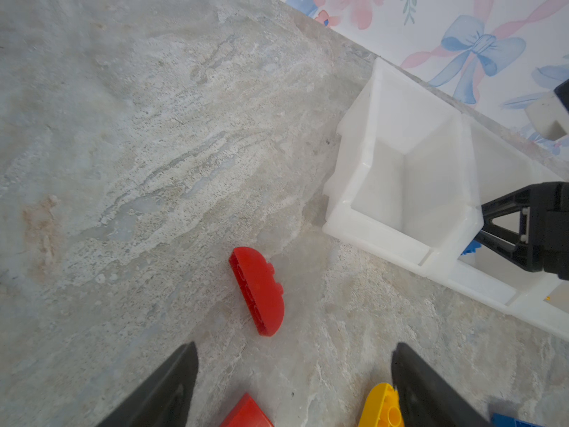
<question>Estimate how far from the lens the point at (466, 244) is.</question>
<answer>roughly 217 mm</answer>
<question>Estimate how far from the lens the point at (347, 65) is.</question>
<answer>roughly 374 mm</answer>
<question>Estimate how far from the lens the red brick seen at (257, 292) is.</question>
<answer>roughly 173 mm</answer>
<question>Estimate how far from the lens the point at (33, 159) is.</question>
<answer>roughly 189 mm</answer>
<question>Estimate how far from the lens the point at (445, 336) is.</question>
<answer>roughly 249 mm</answer>
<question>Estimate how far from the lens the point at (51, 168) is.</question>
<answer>roughly 190 mm</answer>
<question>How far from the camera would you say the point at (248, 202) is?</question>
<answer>roughly 233 mm</answer>
